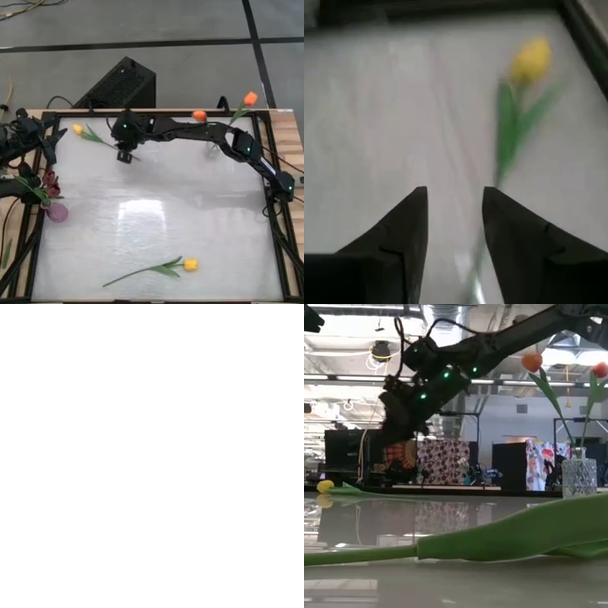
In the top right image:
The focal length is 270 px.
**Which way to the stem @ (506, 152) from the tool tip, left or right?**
Looks like right.

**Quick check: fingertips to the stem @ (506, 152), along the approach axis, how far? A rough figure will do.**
114 mm.

